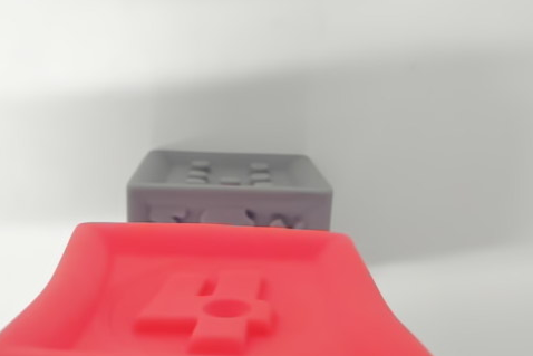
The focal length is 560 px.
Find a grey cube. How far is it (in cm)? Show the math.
Location: (240, 189)
Endpoints: (128, 184), (331, 193)
Apparent span = sqrt((331 - 128)^2 + (193 - 184)^2) = 203 px
True span ≈ 5.4 cm
Depth = focal length * true span / apparent span = 560 * 5.4 / 203 = 14.9 cm
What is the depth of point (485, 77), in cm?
18.8
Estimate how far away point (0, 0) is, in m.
0.182
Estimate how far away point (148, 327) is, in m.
0.077
